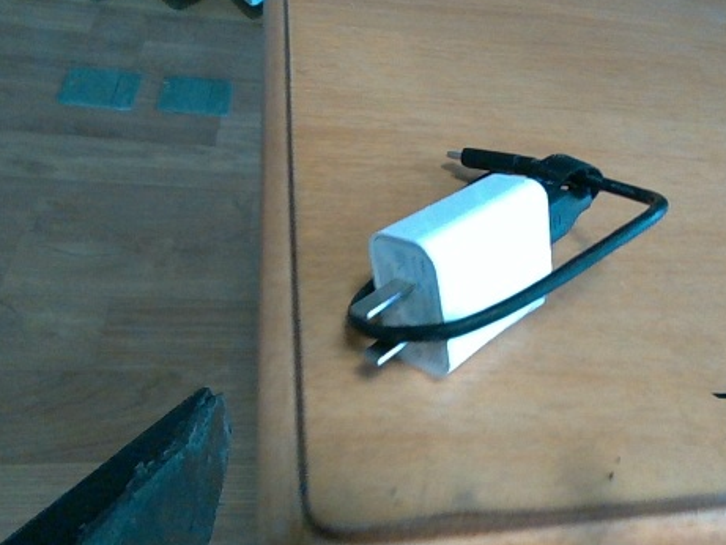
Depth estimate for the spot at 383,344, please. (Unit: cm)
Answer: 15.9 cm
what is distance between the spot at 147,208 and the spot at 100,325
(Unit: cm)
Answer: 21.9 cm
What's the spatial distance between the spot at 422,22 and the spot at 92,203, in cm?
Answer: 74.9 cm
